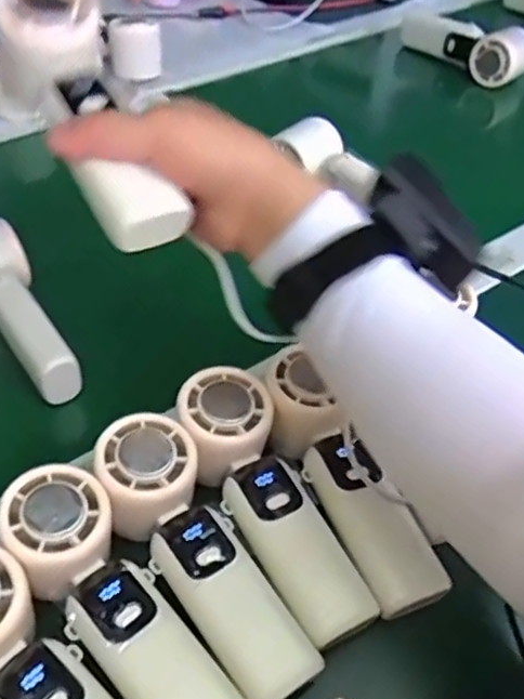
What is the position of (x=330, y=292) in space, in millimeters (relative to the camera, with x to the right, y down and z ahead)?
(34, -28, 352)

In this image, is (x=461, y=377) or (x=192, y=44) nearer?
(x=461, y=377)

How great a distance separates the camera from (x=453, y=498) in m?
0.339

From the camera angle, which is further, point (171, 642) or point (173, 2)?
point (173, 2)

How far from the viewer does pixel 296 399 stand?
41.5cm

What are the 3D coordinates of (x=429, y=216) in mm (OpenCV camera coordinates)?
(80, -63, 348)

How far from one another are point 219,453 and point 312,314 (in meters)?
0.098

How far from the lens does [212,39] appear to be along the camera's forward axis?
916mm

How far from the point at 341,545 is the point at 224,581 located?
0.071 meters

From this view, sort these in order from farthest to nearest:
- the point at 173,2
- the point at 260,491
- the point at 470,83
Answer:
1. the point at 173,2
2. the point at 470,83
3. the point at 260,491

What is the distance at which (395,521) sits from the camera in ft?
1.268

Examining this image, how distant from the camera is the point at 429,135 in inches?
39.33

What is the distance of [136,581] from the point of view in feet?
1.124

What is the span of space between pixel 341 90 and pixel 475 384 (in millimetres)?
884

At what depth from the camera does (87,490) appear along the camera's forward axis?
0.357m

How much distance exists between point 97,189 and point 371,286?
142mm

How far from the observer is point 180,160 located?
34.9 centimetres

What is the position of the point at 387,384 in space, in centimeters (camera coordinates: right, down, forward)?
(6.1, 1.8, 34.8)

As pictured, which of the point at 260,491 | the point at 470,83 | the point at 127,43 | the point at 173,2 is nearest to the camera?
the point at 260,491

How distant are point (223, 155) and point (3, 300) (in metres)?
0.212

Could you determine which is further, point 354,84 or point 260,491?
point 354,84

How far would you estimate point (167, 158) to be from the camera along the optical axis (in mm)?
349

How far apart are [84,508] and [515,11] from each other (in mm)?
1024
